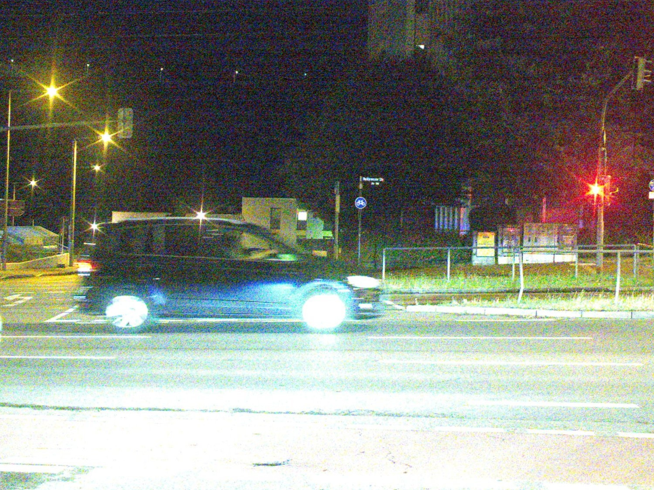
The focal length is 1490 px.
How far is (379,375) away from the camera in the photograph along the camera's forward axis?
51.9 feet

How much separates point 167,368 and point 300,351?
2.60m

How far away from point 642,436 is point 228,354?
719 centimetres

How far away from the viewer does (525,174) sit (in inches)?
2083

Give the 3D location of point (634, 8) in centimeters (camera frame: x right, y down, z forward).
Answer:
(1139, -871, 5530)

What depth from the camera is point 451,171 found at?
2298 inches

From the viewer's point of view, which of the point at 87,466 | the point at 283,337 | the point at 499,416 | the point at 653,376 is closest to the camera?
the point at 87,466

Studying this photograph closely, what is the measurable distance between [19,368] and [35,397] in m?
2.79

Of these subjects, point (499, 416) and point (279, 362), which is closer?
point (499, 416)

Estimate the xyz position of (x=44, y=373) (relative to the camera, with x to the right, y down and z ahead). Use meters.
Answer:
(-2.95, 1.34, 15.56)

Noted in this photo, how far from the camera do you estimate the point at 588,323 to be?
22.9 meters

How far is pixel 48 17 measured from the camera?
27.9 m

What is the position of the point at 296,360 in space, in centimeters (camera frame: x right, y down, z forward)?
(-36, 133, 1724)

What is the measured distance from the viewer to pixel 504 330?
21.5m

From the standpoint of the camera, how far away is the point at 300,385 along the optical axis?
48.3 feet

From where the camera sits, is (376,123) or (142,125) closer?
(142,125)

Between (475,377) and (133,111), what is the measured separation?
3851cm

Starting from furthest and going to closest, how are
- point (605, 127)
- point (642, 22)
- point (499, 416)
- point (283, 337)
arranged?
1. point (642, 22)
2. point (605, 127)
3. point (283, 337)
4. point (499, 416)

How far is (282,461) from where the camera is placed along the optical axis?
9927 mm

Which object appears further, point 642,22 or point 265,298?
point 642,22

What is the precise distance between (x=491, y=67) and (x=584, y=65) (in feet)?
10.7

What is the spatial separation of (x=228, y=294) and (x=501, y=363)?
511cm

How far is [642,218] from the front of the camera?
58232 mm
